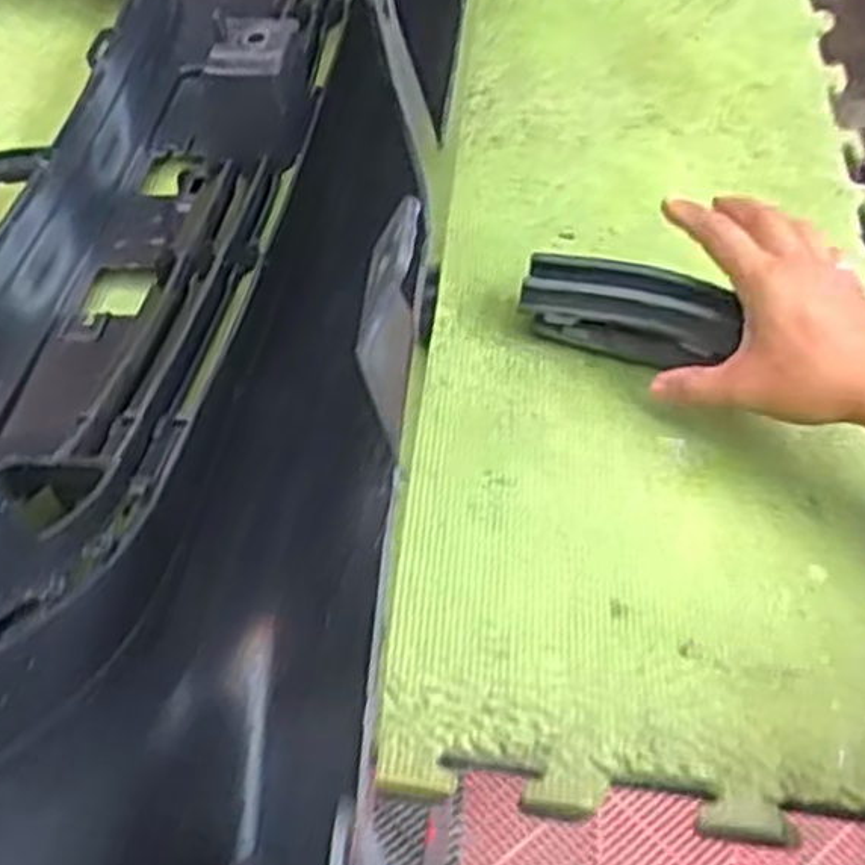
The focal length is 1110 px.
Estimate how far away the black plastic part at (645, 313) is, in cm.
70.8
